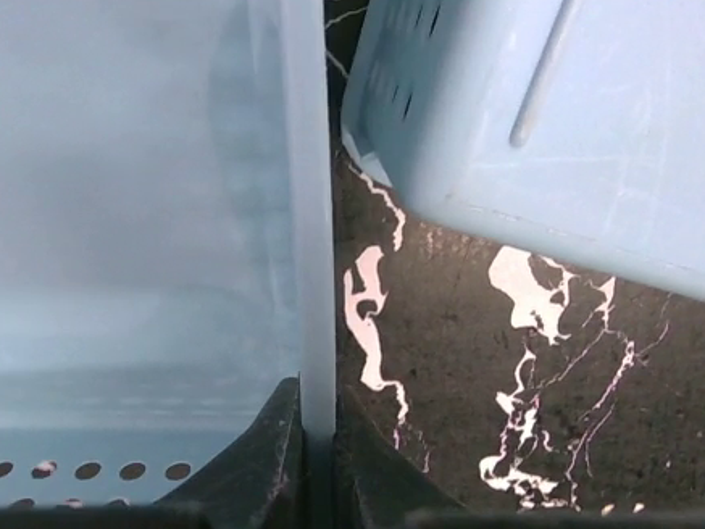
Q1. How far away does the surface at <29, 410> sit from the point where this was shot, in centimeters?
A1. Somewhere near 19.9 centimeters.

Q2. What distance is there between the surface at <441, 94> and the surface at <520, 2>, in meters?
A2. About 0.016 meters, straight-line.

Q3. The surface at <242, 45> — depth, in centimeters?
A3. I'd estimate 16.6 centimeters.

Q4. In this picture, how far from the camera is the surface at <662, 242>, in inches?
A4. 4.1 inches, roughly.

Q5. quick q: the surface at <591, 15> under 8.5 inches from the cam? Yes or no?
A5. Yes.

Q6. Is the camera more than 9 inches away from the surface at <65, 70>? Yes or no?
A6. No.

